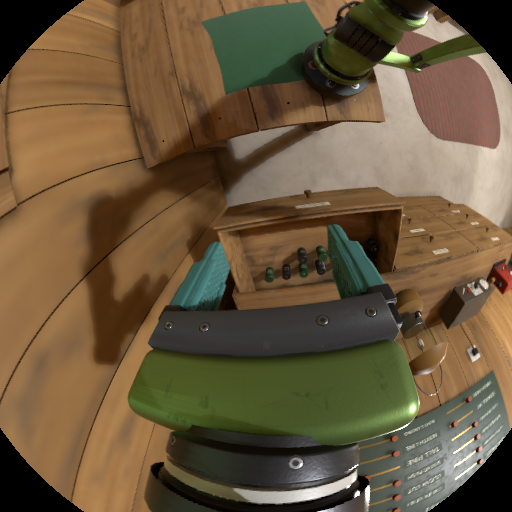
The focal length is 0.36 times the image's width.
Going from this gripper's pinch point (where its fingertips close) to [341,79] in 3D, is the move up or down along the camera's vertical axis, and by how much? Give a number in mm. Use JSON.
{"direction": "up", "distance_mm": 356}

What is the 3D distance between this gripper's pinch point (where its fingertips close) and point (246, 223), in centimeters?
31.5

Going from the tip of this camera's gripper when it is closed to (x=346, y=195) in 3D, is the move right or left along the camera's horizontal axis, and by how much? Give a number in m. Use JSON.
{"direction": "right", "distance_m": 0.246}

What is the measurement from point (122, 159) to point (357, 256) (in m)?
0.58

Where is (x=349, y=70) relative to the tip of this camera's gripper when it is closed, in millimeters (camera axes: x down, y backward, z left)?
(-350, -42, -164)

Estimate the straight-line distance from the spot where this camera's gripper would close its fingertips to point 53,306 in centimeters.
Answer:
39.6

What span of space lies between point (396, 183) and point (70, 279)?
1.71 m

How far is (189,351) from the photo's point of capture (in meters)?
0.06

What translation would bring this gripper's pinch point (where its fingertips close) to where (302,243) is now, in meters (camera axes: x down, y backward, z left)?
(-0.038, -0.496, -0.150)

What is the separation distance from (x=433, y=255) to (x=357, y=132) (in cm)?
90.9

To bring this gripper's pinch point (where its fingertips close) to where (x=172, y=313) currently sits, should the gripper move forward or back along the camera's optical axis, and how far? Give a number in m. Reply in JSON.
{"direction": "back", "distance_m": 0.077}

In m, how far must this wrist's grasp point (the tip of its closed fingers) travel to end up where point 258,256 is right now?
0.55

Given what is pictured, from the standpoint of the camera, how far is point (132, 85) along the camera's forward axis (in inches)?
12.06

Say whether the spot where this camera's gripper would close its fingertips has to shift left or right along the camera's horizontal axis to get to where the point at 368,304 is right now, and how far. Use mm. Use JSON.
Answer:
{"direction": "right", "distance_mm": 24}

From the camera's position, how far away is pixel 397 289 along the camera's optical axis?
503 mm

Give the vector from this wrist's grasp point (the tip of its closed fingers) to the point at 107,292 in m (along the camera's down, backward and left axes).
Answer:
(0.090, -0.171, 0.355)

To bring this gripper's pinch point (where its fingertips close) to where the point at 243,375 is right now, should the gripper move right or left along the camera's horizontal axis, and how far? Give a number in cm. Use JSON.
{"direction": "left", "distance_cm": 2.0}

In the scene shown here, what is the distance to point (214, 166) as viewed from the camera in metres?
1.09

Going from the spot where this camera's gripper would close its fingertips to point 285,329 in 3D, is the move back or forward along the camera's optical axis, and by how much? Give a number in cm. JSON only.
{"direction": "back", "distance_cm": 9.5}

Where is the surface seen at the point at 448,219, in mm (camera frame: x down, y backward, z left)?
(-199, -606, -1048)
